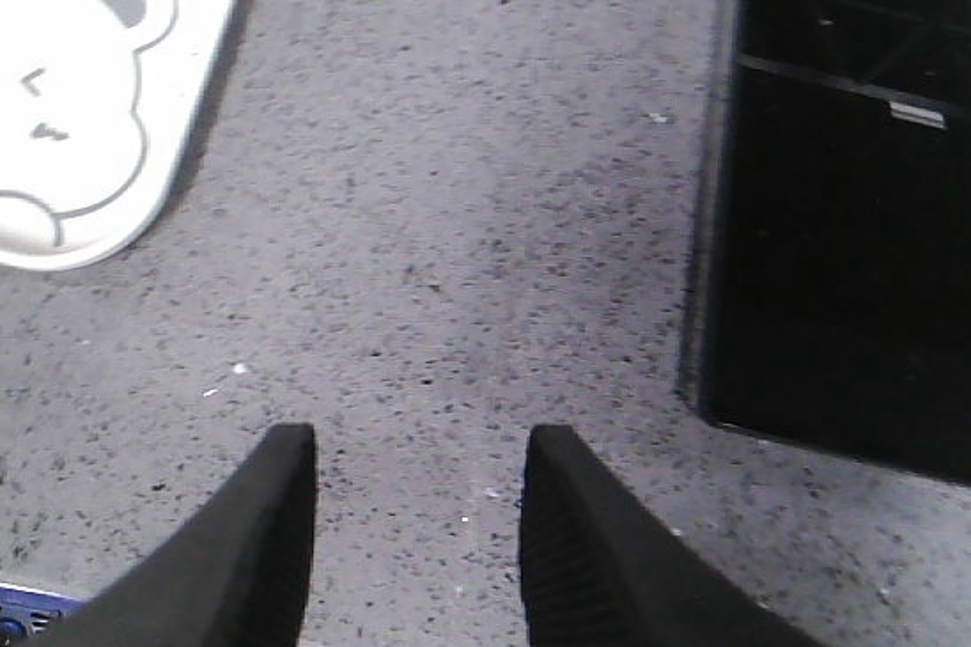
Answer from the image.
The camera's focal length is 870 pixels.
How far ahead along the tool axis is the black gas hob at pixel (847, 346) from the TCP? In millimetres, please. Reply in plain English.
Something like 116 millimetres.
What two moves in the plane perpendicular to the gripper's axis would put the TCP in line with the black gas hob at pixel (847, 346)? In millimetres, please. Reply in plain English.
Aligning the claw with the black gas hob at pixel (847, 346) in the end effector's frame takes 117 millimetres right and 36 millimetres down.
